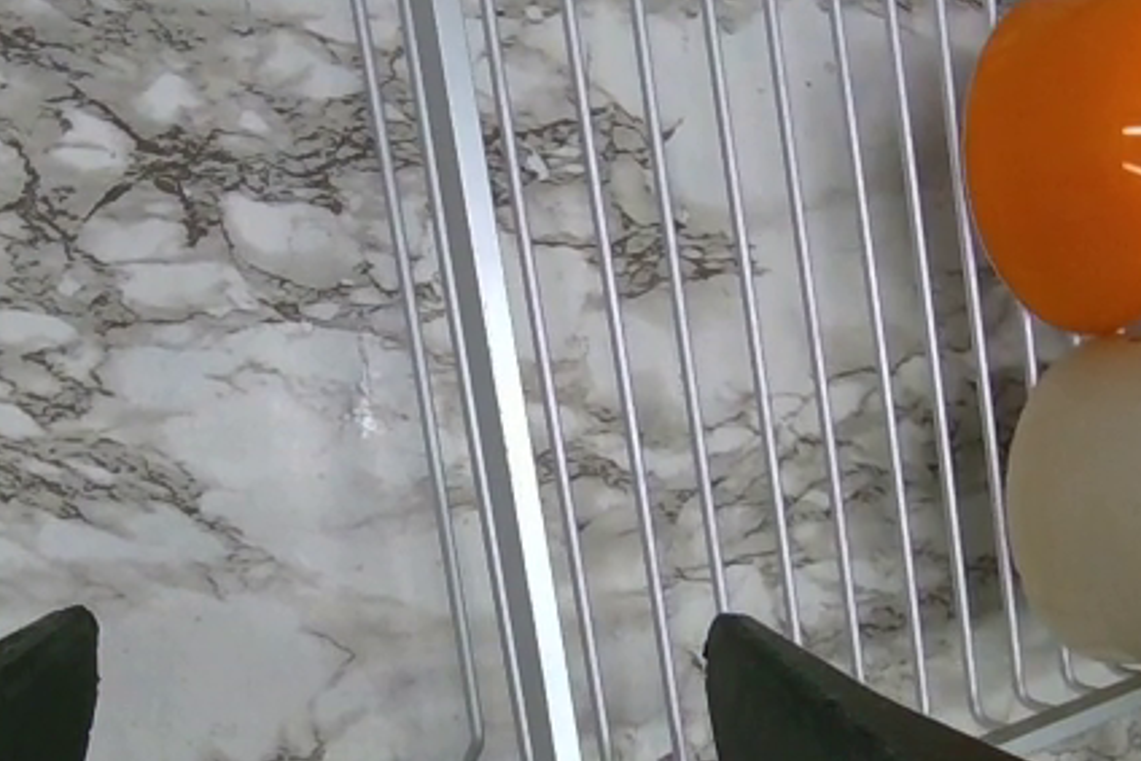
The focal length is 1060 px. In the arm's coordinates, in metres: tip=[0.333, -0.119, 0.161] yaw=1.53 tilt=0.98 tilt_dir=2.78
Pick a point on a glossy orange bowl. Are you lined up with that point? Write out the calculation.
Glossy orange bowl: at (1134, 103)
Spot straight below the gripper: (189, 595)
Gap right in the picture ≈ 0.254 m
Gap up in the picture ≈ 0.142 m
Picture right, in the arm's axes = (cos(yaw), sin(yaw)) = (cos(1.53), sin(1.53)) = (0.041, 0.999)
Picture up, in the arm's axes = (-sin(yaw), cos(yaw)) = (-0.999, 0.041)
Move = gap right × picture right + gap up × picture up = 0.254 × (0.041, 0.999) + 0.142 × (-0.999, 0.041) = (-0.131, 0.260) m
New position = tip + move = (0.333, -0.119) + (-0.131, 0.260) = (0.202, 0.141) m
Length of the move = √((-0.131)² + 0.260²) = 0.291 m
Lined up (within 0.02 m)? 0.291 ≥ 0.02, so no
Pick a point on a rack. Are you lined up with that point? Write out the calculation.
Rack: at (722, 358)
Spot straight below the gripper: (189, 595)
Gap right in the picture ≈ 0.177 m
Gap up in the picture ≈ 0.076 m
Picture right, in the arm's axes = (cos(yaw), sin(yaw)) = (cos(1.53), sin(1.53)) = (0.041, 0.999)
Picture up, in the arm's axes = (-sin(yaw), cos(yaw)) = (-0.999, 0.041)
Move = gap right × picture right + gap up × picture up = 0.177 × (0.041, 0.999) + 0.076 × (-0.999, 0.041) = (-0.069, 0.180) m
New position = tip + move = (0.333, -0.119) + (-0.069, 0.180) = (0.264, 0.061) m
Length of the move = √((-0.069)² + 0.180²) = 0.193 m
Lined up (within 0.02 m)? 0.193 ≥ 0.02, so no
